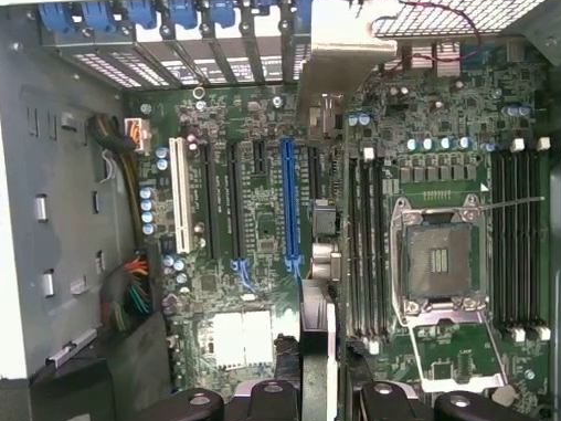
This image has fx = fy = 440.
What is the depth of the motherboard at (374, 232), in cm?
34.6
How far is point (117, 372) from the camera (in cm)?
23.7
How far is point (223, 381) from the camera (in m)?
0.35
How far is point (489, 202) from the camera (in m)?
0.34
